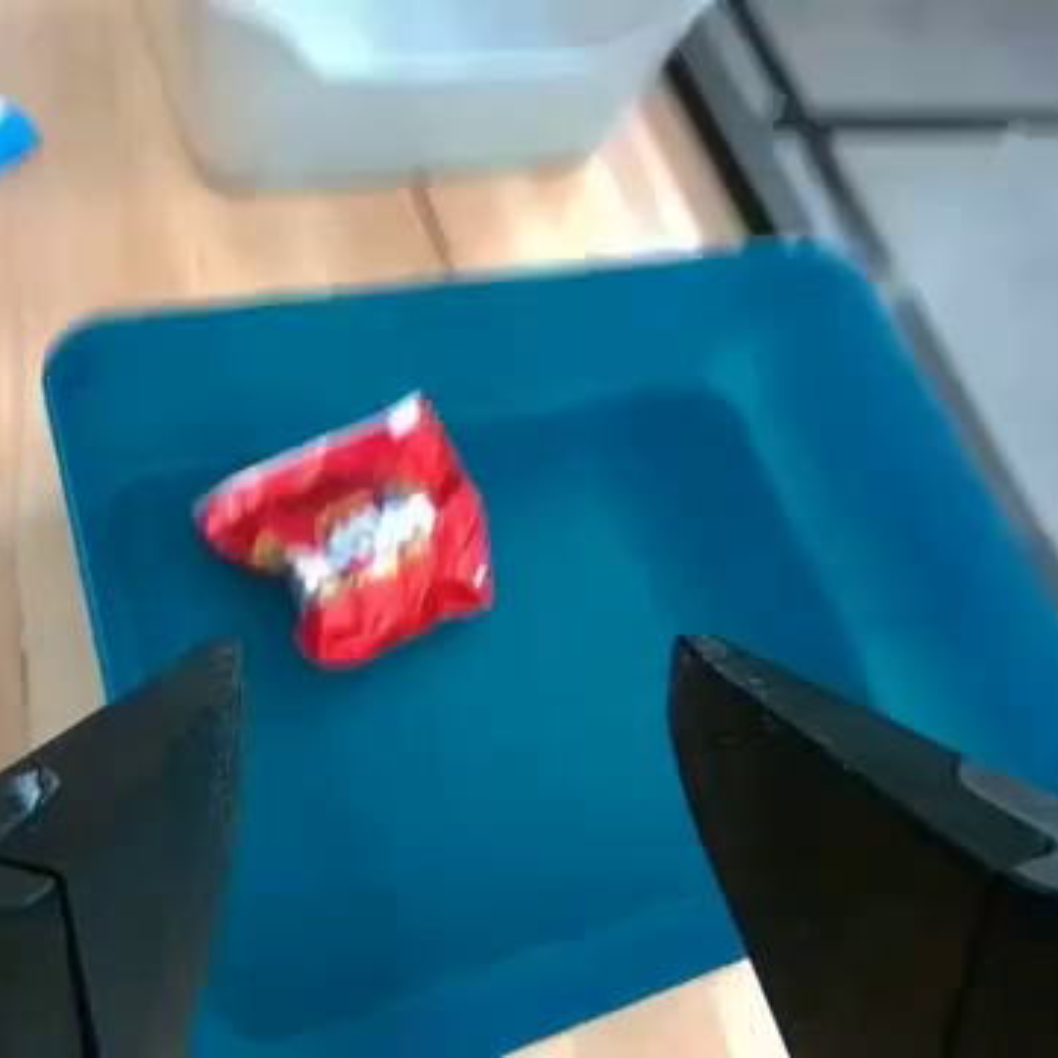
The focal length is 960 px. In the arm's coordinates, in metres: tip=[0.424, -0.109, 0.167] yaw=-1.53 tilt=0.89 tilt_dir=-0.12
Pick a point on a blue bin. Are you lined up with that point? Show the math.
Blue bin: at (930, 615)
Going straight down, the gripper lands at: (311, 900)
Gap right in the image ≈ 0.189 m
Gap up in the image ≈ 0.086 m
Image right, in the arm's axes = (cos(yaw), sin(yaw)) = (cos(-1.53), sin(-1.53)) = (0.041, -0.999)
Image up, in the arm's axes = (-sin(yaw), cos(yaw)) = (0.999, 0.041)
Move = gap right × image right + gap up × image up = 0.189 × (0.041, -0.999) + 0.086 × (0.999, 0.041) = (0.094, -0.185) m
Goal = tip + move = (0.424, -0.109) + (0.094, -0.185) = (0.518, -0.294) m
Length of the move = √(0.094² + (-0.185)²) = 0.208 m
Lined up (within 0.02 m)? 0.208 ≥ 0.02, so no
